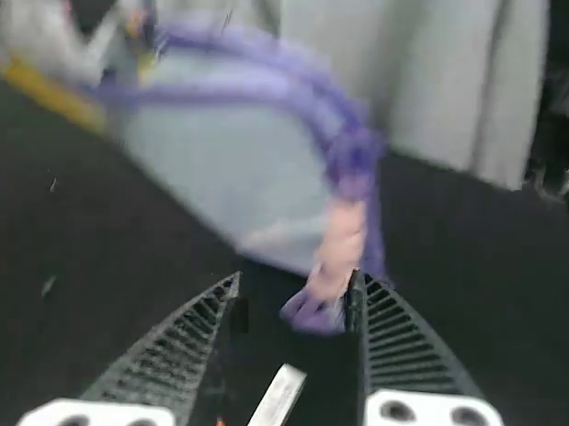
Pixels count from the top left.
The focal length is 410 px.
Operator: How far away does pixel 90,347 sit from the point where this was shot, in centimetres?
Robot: ~29.9 cm.
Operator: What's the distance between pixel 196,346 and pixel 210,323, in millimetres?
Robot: ~9 mm.
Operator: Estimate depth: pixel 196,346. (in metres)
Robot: ~0.098 m.
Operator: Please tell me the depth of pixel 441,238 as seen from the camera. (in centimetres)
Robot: ~38.4 cm.
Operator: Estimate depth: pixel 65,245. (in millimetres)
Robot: ~378 mm.
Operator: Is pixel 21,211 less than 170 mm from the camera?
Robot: No.
